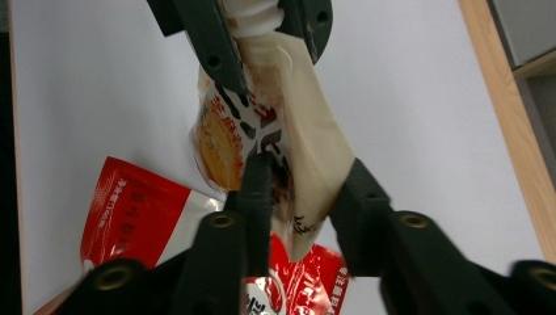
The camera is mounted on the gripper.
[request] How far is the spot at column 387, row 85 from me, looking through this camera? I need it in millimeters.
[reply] Close to 323 mm.
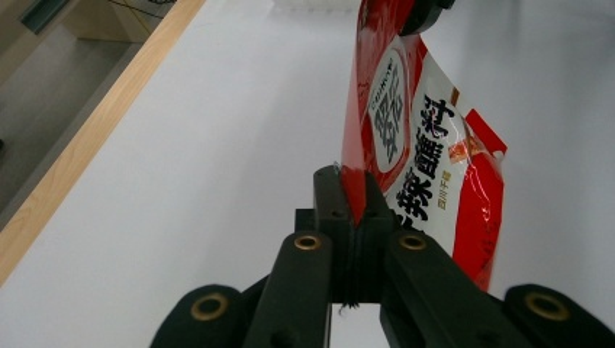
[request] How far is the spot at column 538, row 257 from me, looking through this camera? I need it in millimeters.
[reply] Close to 214 mm.
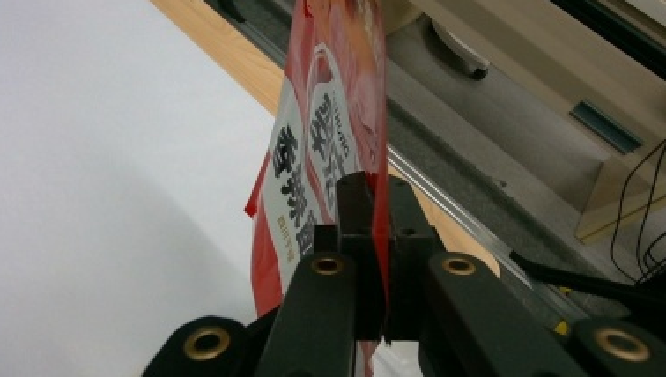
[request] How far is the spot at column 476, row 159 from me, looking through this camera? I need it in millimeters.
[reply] Close to 1463 mm.
